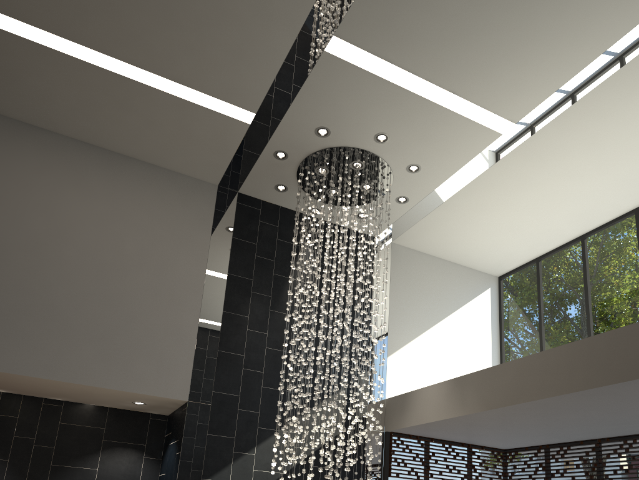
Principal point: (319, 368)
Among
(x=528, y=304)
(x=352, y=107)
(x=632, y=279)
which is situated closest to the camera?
(x=352, y=107)

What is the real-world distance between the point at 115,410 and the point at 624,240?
757cm

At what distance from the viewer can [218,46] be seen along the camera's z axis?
5.38m

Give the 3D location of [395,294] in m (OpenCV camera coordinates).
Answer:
(1.22, -1.20, 8.64)

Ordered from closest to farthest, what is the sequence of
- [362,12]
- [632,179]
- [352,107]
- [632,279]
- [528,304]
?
1. [362,12]
2. [352,107]
3. [632,179]
4. [632,279]
5. [528,304]

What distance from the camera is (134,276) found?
22.5 feet

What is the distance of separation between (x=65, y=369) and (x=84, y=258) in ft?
4.65

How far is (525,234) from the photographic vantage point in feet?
27.3

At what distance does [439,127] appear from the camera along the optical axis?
6246mm

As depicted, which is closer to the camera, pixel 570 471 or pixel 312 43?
pixel 312 43

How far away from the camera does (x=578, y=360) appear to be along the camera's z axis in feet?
16.8

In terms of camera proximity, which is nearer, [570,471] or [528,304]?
[570,471]

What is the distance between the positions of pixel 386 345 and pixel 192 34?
4.81 m

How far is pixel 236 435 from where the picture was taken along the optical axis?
6988 mm

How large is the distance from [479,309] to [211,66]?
5832 mm

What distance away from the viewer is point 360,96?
587 cm

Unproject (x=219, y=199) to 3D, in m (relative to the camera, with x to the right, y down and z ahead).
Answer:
(-1.42, -2.40, 7.61)

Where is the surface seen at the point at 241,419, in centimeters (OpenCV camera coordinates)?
(-102, 66, 706)

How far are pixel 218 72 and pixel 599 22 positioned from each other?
369 centimetres

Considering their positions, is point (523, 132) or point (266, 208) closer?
point (523, 132)

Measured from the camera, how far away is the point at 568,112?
5.88 m

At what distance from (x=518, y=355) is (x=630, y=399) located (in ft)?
12.7

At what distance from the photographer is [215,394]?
698 centimetres
